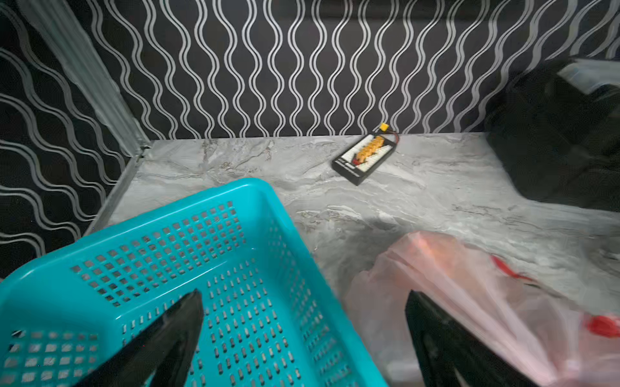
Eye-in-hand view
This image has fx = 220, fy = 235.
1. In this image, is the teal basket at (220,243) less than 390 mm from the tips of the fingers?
yes
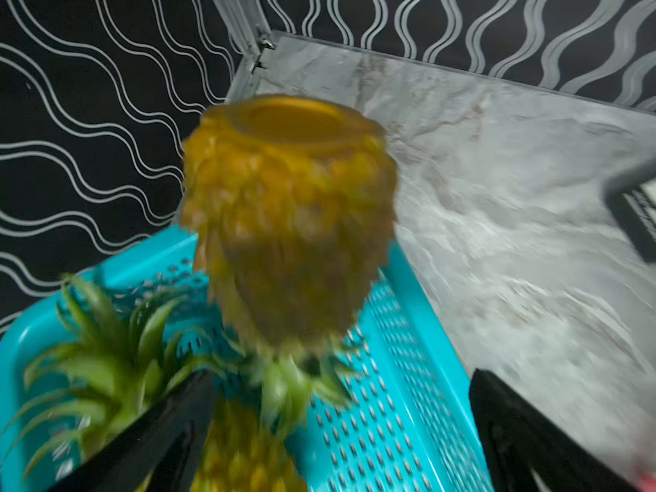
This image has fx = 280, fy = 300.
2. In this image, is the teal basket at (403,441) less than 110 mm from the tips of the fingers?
no
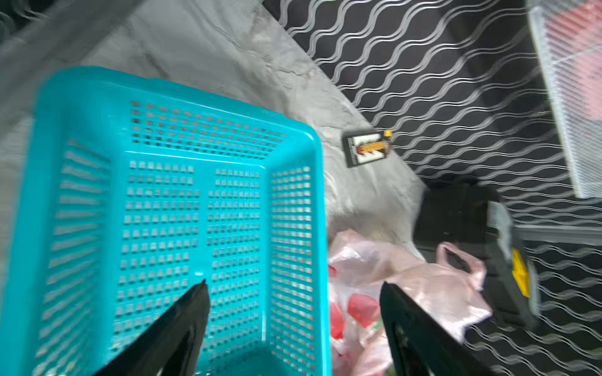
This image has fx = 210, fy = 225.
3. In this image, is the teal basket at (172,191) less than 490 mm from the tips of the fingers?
yes
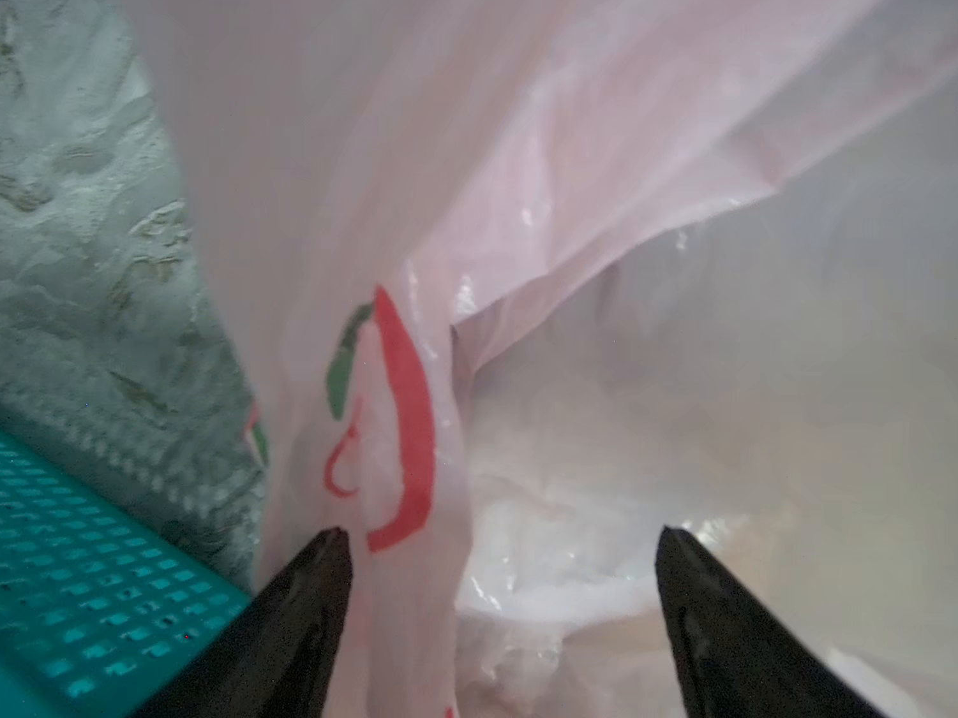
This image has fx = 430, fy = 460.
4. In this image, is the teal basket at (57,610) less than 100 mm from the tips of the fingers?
no
